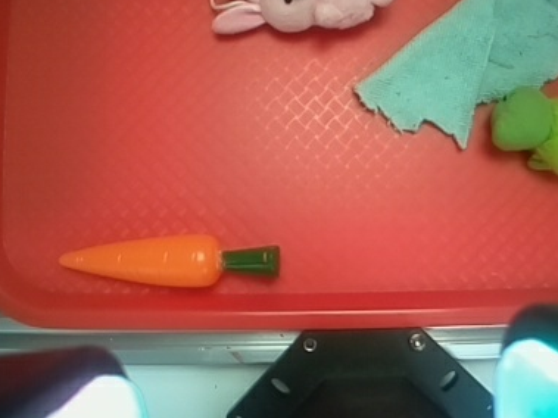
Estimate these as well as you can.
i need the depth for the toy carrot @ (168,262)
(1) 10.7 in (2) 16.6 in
(1) 10.7 in
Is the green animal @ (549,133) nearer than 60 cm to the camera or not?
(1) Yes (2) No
(1) Yes
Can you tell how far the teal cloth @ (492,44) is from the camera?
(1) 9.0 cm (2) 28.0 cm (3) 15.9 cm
(2) 28.0 cm
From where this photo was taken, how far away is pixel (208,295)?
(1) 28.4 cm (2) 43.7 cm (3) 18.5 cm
(1) 28.4 cm
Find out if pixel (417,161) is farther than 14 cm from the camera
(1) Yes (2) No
(1) Yes
